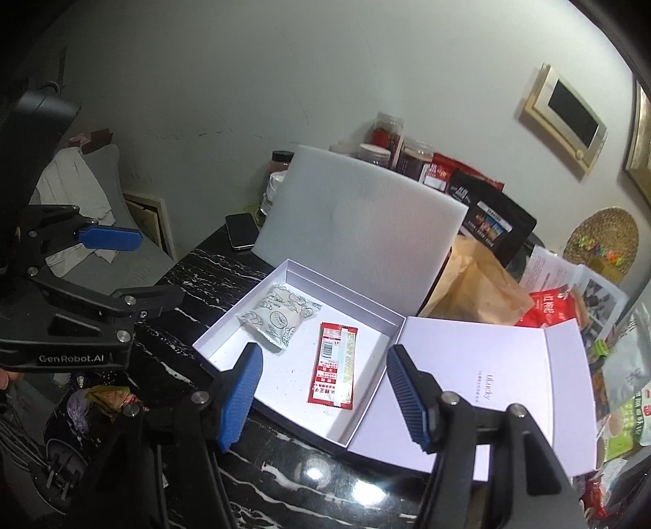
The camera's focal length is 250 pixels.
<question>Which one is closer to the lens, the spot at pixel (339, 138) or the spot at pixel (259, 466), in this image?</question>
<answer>The spot at pixel (259, 466).</answer>
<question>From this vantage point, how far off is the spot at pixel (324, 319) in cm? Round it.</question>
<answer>42 cm.</answer>
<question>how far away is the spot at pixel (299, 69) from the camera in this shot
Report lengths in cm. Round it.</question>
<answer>43 cm.</answer>
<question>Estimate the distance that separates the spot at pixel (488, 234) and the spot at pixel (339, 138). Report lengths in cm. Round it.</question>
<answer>39 cm.</answer>
